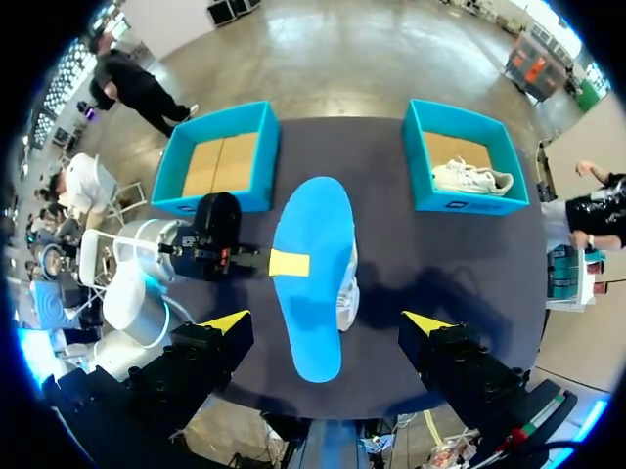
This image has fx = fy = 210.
Please report the distance between the lens and the spot at pixel column 220, row 92. Give it in inches.
=> 66
Please report the distance between the lens and the spot at pixel column 200, row 168. Give it in inches.
=> 24
Please report the distance between the lens and the spot at pixel column 389, row 170. Give it in inches.
=> 22
Please report the distance between the lens and the spot at pixel column 415, row 152. Give it in inches.
=> 19
